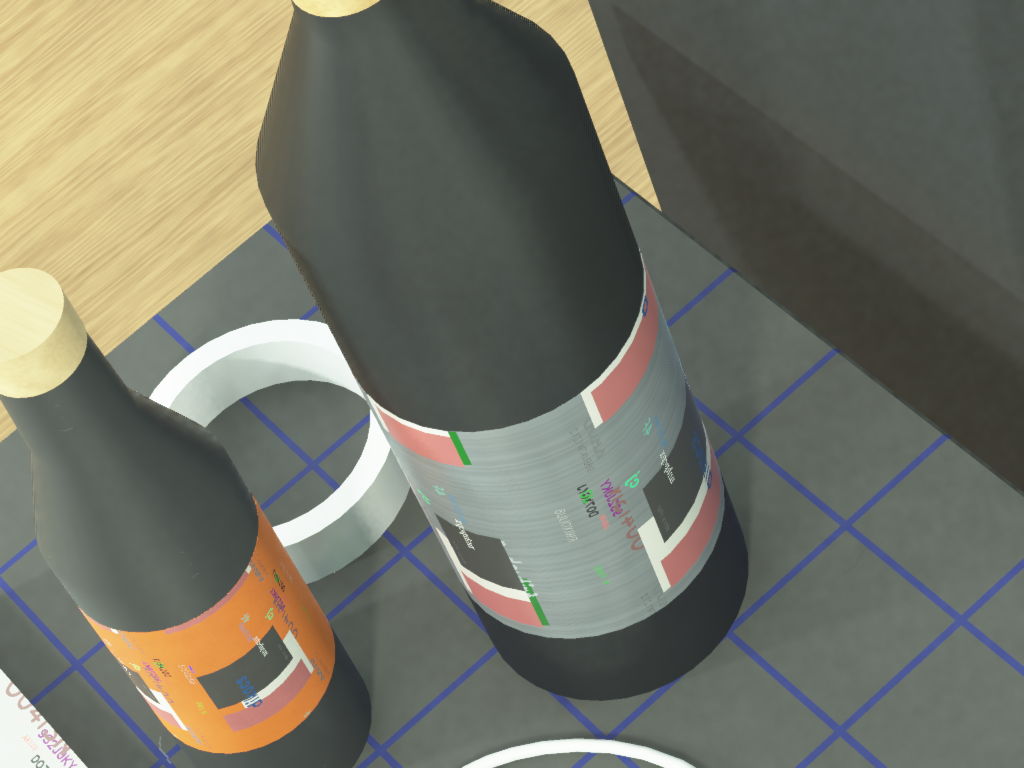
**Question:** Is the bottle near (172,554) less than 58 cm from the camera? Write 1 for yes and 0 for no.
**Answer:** 0

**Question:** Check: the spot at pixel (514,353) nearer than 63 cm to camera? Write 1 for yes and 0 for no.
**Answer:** 0

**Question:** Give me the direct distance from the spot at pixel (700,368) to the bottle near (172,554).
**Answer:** about 23.6 cm

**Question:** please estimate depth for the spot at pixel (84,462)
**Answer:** about 82.9 cm

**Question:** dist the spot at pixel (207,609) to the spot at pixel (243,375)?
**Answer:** about 19.4 cm

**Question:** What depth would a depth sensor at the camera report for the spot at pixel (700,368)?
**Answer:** about 102.0 cm

